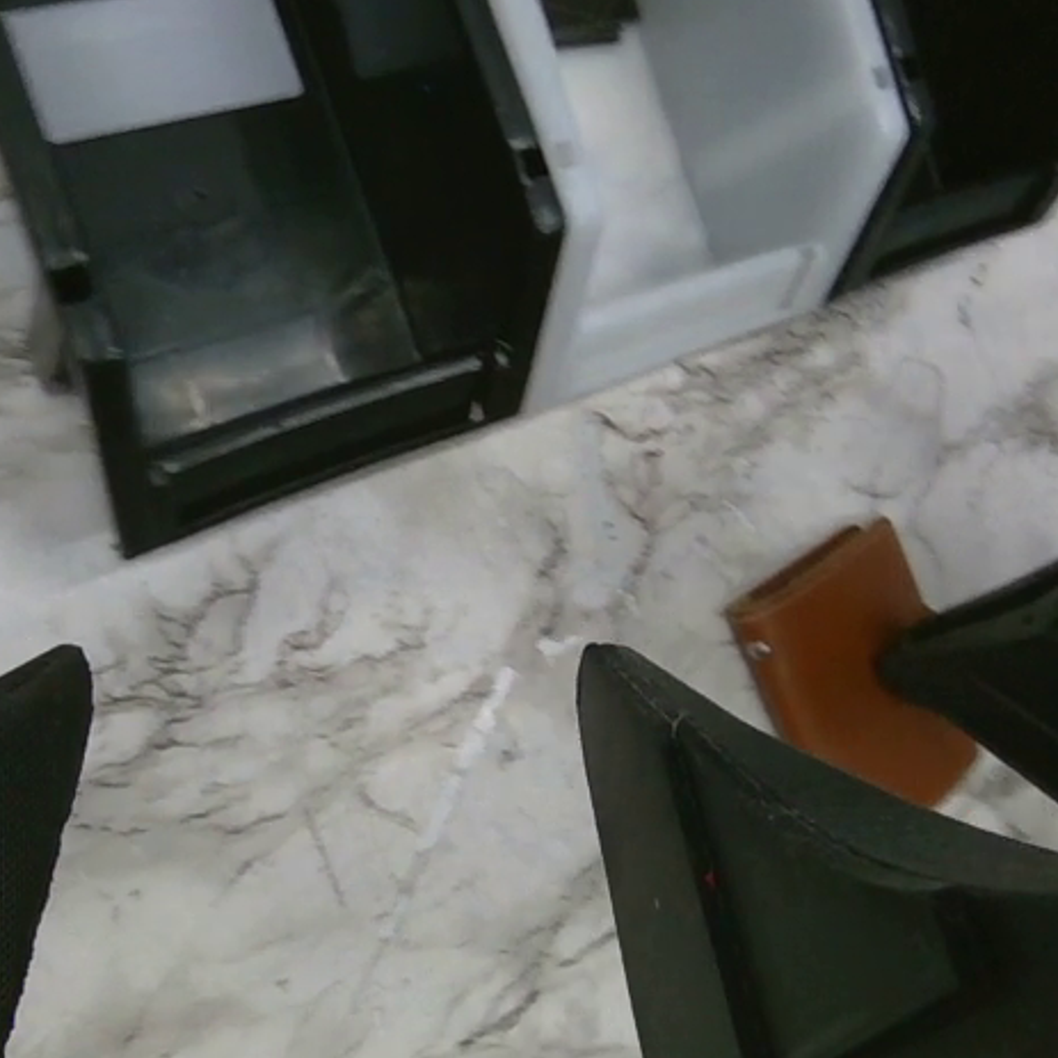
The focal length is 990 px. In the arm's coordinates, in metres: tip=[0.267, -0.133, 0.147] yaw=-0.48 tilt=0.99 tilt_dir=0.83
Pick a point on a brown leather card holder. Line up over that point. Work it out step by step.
Brown leather card holder: pixel (826, 611)
Spot straight below the gripper: (167, 641)
Error right in the image ≈ 0.224 m
Error up in the image ≈ 0.009 m
Image right, in the arm's axes = (cos(yaw), sin(yaw)) = (cos(-0.48), sin(-0.48)) = (0.887, -0.462)
Image up, in the arm's axes = (-sin(yaw), cos(yaw)) = (0.462, 0.887)
Move = error right × image right + error up × image up = 0.224 × (0.887, -0.462) + 0.009 × (0.462, 0.887) = (0.203, -0.096) m
New position = tip + move = (0.267, -0.133) + (0.203, -0.096) = (0.470, -0.229) m
Distance to move = √(0.203² + (-0.096)²) = 0.225 m
Lined up already (within 0.02 m)? 0.225 ≥ 0.02, so no
